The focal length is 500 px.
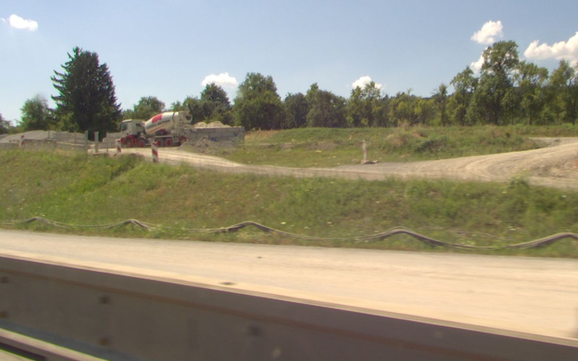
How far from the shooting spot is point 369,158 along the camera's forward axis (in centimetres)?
3154

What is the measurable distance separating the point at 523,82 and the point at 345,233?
64449mm

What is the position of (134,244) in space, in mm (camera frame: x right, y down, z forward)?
(-3533, 1428, 12209)

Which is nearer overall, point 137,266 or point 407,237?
point 137,266

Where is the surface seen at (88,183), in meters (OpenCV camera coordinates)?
(-9.67, 0.12, 26.00)

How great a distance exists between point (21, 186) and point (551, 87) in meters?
67.1

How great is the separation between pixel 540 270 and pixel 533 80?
69975mm

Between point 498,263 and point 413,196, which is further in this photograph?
point 413,196

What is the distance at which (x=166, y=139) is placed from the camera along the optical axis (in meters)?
57.5

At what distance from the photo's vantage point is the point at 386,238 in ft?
38.2

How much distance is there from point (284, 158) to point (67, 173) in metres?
14.0

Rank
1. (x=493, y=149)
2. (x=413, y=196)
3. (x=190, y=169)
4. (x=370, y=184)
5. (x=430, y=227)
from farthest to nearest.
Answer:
(x=493, y=149) → (x=190, y=169) → (x=370, y=184) → (x=413, y=196) → (x=430, y=227)

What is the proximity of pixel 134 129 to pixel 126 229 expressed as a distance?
45511mm

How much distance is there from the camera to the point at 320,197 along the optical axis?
17265mm

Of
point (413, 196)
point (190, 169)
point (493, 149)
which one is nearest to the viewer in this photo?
point (413, 196)

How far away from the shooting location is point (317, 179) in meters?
18.6

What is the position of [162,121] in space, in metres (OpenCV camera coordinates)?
(-13.49, -6.13, 56.74)

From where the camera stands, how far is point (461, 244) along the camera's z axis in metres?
11.8

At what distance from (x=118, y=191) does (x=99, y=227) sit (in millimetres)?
8206

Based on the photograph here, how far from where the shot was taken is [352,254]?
10.1 m

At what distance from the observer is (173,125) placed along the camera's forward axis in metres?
56.8

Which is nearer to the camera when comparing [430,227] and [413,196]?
[430,227]

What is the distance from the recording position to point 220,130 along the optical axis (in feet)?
228
